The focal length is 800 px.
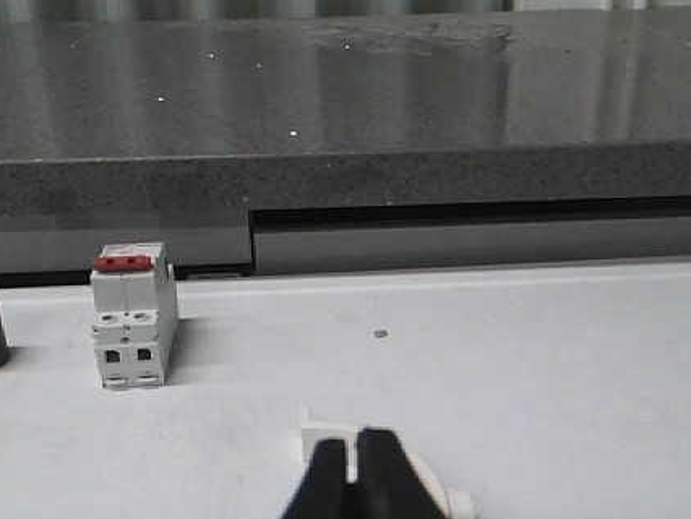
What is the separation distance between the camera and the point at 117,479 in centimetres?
39.3

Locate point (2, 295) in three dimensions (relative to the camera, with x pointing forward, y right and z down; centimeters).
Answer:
(56.9, -24.3, 2.6)

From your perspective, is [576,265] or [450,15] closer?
[576,265]

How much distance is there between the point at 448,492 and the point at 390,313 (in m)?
0.192

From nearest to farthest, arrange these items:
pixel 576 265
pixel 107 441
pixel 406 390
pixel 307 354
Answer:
pixel 107 441 < pixel 406 390 < pixel 307 354 < pixel 576 265

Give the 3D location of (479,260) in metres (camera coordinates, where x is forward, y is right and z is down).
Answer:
(0.611, 0.103, 0.001)

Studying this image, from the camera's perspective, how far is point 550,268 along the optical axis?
1.968 ft

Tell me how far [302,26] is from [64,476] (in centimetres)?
71.8

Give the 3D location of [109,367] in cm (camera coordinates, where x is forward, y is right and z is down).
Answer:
(45.7, -13.5, 6.2)

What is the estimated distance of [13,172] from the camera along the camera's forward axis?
532mm

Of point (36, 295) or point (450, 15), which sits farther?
point (450, 15)

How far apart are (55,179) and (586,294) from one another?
371 millimetres

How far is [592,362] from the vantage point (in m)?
0.483

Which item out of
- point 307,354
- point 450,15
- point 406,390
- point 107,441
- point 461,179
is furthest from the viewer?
point 450,15

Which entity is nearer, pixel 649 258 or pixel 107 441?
pixel 107 441

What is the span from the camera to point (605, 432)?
42.3 centimetres

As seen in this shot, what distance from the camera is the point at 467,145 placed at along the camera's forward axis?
0.553 m

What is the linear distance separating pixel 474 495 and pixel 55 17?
89.9 centimetres

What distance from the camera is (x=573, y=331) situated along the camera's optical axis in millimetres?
517

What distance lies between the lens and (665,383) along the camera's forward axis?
0.463 meters

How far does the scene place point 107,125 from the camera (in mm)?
605

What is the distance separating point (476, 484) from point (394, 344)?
13.3 cm

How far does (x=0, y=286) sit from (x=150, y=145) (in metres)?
0.153
